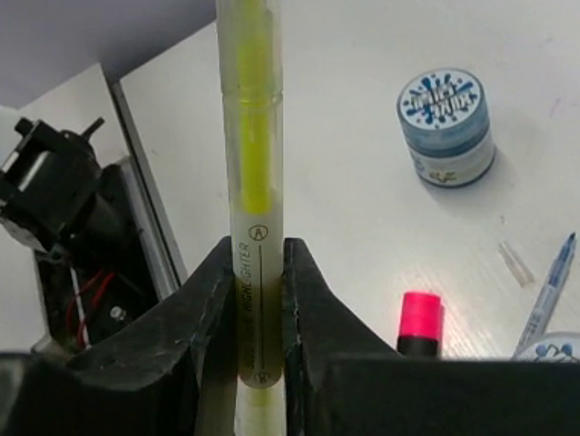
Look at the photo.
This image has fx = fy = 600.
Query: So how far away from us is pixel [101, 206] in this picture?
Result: That's 515 mm.
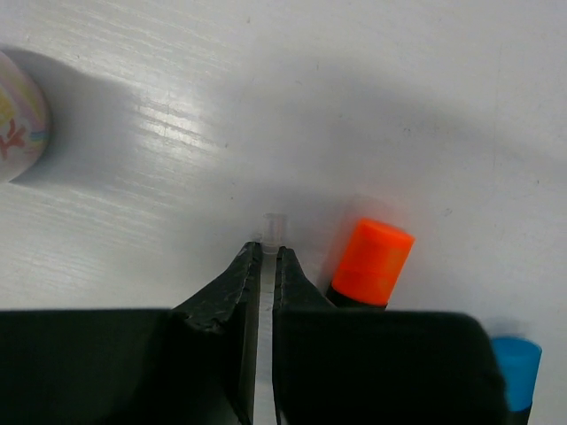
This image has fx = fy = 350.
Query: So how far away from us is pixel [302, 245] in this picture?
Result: That's 152 mm.
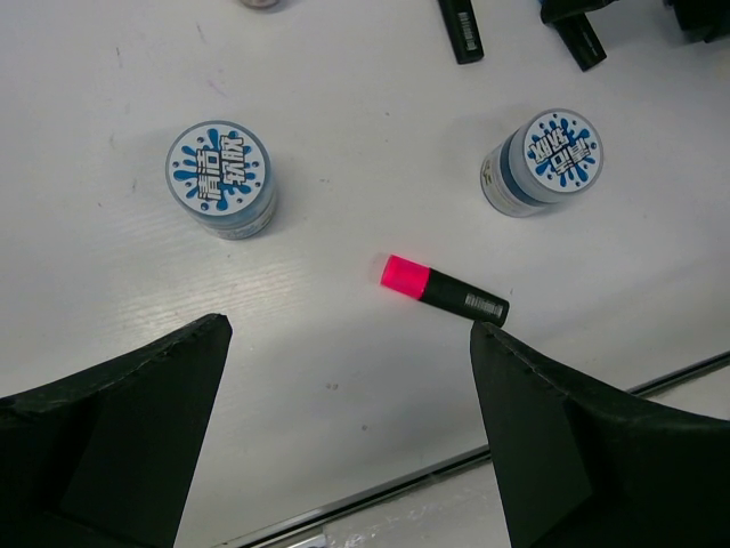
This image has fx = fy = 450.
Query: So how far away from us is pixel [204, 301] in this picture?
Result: That's 333 mm.
